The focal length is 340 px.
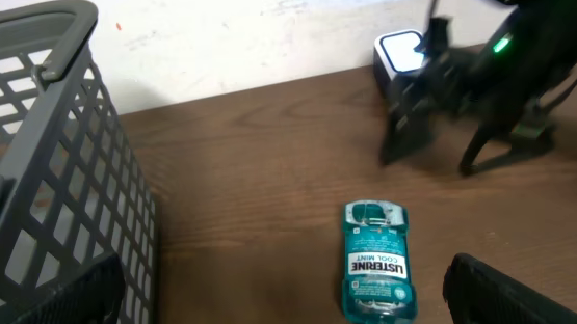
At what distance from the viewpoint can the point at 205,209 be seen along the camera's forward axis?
473 mm

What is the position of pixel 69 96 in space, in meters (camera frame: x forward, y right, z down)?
(0.231, -0.154, -0.046)

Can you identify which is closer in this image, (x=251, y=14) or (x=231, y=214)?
(x=231, y=214)

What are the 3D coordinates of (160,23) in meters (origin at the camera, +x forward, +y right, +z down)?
(0.565, -0.219, -0.238)

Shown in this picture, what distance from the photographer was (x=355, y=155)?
0.510 m

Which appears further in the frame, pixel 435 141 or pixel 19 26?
pixel 435 141

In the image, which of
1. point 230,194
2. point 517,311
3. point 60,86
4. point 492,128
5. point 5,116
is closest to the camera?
point 517,311

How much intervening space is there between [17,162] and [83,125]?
9.4 centimetres

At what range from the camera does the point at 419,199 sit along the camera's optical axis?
440 mm

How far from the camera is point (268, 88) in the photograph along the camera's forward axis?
2.175 feet

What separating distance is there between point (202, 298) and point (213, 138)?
276mm

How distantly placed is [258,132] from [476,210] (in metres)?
0.341

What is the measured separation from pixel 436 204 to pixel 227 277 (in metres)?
0.274

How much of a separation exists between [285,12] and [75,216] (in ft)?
1.604

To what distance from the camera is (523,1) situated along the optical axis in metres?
0.237

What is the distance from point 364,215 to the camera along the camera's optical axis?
0.394 m

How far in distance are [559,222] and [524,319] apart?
1.396 feet

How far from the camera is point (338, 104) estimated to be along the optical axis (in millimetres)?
600

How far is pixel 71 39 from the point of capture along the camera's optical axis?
0.821 feet

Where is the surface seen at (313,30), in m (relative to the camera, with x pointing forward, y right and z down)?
(0.614, 0.046, -0.242)

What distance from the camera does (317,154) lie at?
1.710 ft

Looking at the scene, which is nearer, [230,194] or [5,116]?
[5,116]

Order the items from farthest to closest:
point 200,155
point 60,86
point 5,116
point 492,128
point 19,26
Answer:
point 200,155 → point 5,116 → point 19,26 → point 492,128 → point 60,86
